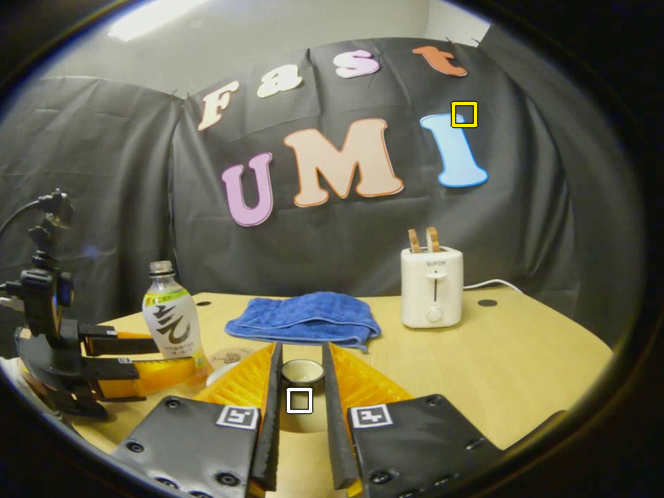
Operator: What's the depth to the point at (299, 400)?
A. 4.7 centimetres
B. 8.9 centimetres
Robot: B
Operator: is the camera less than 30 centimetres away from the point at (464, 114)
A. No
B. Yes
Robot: A
